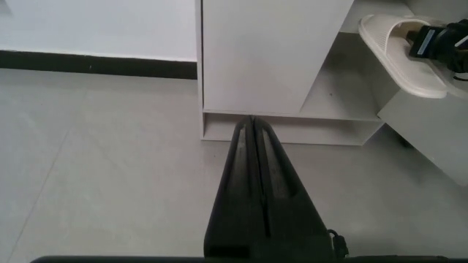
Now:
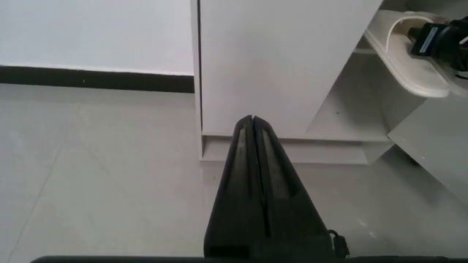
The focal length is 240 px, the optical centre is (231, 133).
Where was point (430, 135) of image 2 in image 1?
[415, 112]
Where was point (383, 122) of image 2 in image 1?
[374, 104]
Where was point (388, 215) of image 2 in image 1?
[379, 191]
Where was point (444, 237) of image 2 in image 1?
[430, 211]
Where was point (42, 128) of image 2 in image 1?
[51, 110]
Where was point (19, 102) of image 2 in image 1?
[28, 86]
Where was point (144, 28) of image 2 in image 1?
[149, 15]
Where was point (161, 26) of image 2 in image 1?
[165, 13]
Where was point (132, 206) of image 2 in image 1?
[138, 181]
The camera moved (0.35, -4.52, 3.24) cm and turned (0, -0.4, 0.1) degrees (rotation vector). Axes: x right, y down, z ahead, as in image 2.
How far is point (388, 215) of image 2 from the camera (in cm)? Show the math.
Same point in image 1: (379, 191)
Lens distortion: small
Corrected for the turn = (379, 191) rotated by (0, 0.4, -0.1) degrees = (381, 191)
Parallax in y = 191 - 215 = -24 px
Pixels from centre = 191 - 133 = 58 px
Depth = (focal length × move down - pixels from centre × move ahead) / parallax = (240 × (-4.52) - 58 × 3.24) / (-24) = (-1084.8 - 187.92) / (-24) = -1272.72 / (-24) = 53.0 cm
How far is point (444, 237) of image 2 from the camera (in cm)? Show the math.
Same point in image 1: (430, 211)
Lens distortion: small
Corrected for the turn = (430, 211) rotated by (0, 0.4, -0.1) degrees = (433, 211)
Parallax in y = 211 - 237 = -26 px
Pixels from centre = 211 - 133 = 78 px
Depth = (focal length × move down - pixels from centre × move ahead) / parallax = (240 × (-4.52) - 78 × 3.24) / (-26) = (-1084.8 - 252.72) / (-26) = -1337.52 / (-26) = 51.4 cm
